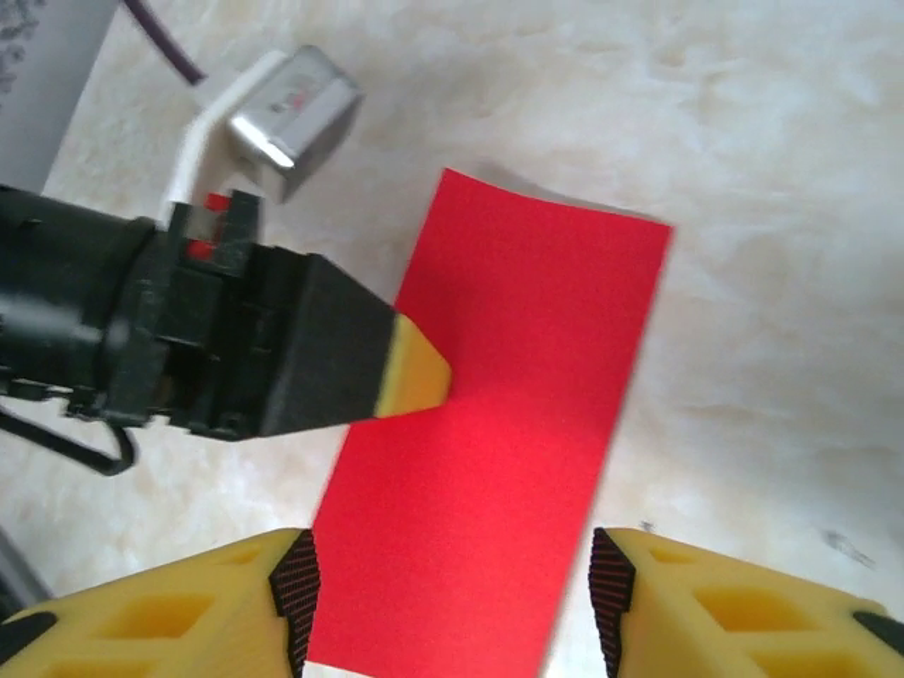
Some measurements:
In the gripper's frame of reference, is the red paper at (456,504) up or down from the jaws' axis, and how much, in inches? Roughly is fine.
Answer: Down by 3 inches.
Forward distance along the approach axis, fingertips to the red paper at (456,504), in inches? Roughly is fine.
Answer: Roughly 4 inches.
